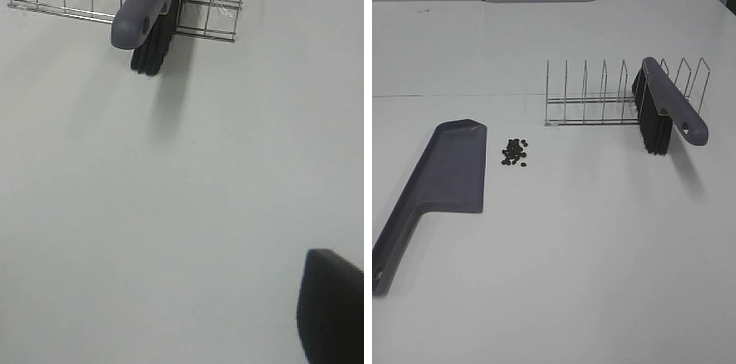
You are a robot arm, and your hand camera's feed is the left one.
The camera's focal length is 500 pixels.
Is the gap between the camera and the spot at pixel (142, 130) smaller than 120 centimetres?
yep
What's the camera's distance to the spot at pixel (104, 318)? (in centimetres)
Maybe 38.5 centimetres.
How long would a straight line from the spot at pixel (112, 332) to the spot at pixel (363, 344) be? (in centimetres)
~30.6 centimetres
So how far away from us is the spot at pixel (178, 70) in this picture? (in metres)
Close to 0.587 metres.
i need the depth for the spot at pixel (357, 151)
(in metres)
Estimated at 0.530 metres.
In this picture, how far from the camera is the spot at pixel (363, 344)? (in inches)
3.8 inches from the camera.
